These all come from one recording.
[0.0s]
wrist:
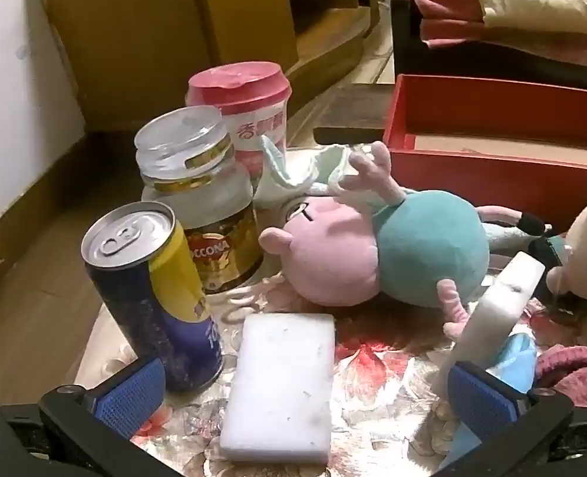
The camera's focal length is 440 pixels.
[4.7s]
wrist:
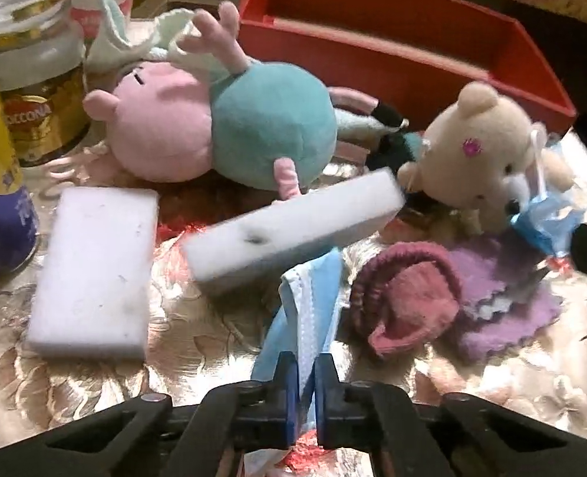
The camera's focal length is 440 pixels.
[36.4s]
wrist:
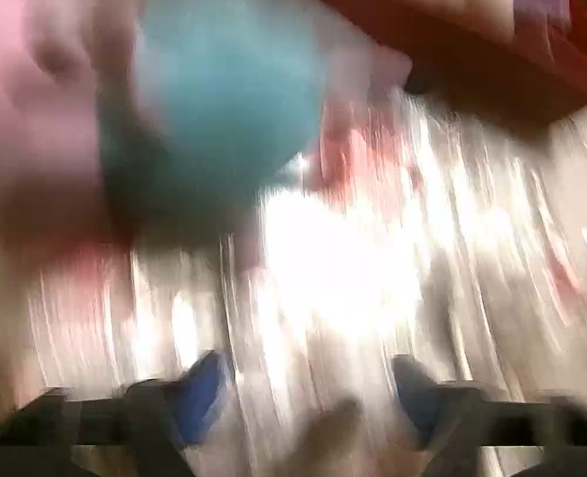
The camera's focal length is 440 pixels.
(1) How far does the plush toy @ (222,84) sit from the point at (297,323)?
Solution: 10.2 centimetres
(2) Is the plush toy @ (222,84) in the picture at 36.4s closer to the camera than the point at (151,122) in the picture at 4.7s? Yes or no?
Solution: yes
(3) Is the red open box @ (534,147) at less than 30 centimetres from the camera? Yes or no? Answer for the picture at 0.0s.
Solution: no
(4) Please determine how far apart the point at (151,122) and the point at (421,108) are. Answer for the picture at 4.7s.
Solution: 20.7 centimetres
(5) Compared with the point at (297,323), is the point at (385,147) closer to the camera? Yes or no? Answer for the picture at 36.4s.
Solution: no
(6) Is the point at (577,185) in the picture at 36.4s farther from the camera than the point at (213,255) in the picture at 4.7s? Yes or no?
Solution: yes
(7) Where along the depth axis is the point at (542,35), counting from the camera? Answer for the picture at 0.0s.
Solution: 48.7 centimetres
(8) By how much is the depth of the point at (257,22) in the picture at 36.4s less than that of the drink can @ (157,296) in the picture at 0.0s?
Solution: 7.7 centimetres
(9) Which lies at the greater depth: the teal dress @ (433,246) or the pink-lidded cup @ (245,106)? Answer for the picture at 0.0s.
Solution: the pink-lidded cup
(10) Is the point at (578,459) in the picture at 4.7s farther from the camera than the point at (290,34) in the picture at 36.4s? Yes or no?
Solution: no
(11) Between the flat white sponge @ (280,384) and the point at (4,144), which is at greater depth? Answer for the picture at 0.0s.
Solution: the point at (4,144)
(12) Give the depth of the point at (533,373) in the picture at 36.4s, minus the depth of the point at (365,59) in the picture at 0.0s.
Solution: -117.8 centimetres
